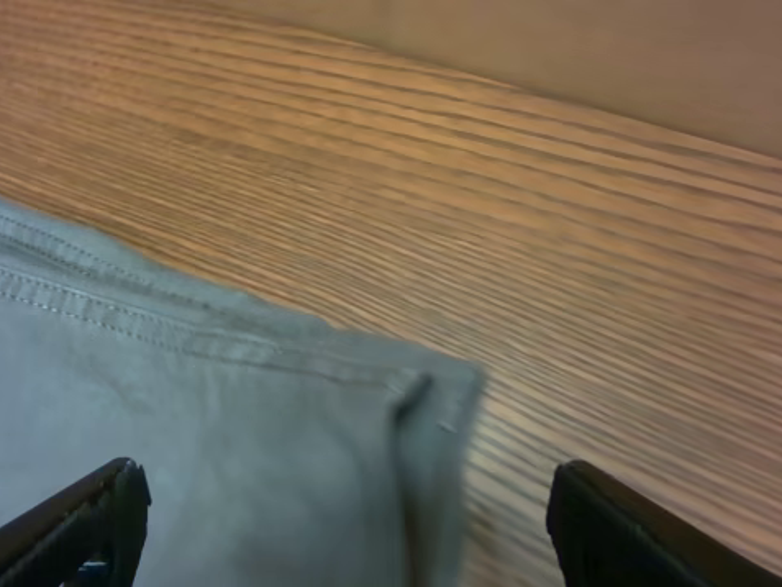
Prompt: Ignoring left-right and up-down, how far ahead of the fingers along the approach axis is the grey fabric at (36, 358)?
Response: 8.9 centimeters

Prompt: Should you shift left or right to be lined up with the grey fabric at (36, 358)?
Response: left

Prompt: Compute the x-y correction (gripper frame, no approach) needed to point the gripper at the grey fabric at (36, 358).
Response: 11.1 centimeters to the left and 2.8 centimeters down

